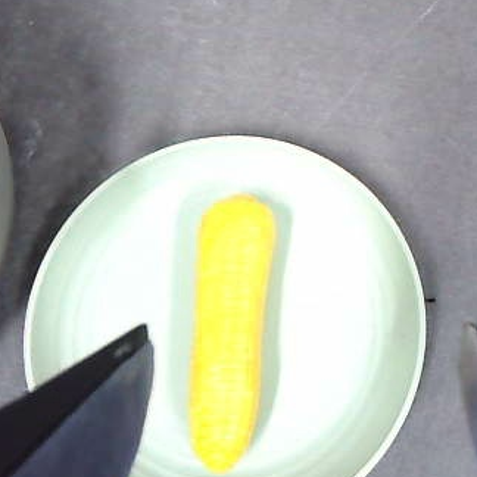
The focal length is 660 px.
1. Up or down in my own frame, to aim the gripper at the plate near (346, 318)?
Move the gripper down.
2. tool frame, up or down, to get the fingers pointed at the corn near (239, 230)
Move down.
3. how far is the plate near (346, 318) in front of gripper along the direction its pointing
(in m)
The plate near (346, 318): 0.194 m.
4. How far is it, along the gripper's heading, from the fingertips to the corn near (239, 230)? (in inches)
Around 7.5 in forward.
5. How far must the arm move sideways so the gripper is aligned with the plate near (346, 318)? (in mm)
Estimate: 21 mm to the right.
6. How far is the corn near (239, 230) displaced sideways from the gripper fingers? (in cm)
I'd say 3.4 cm to the left.
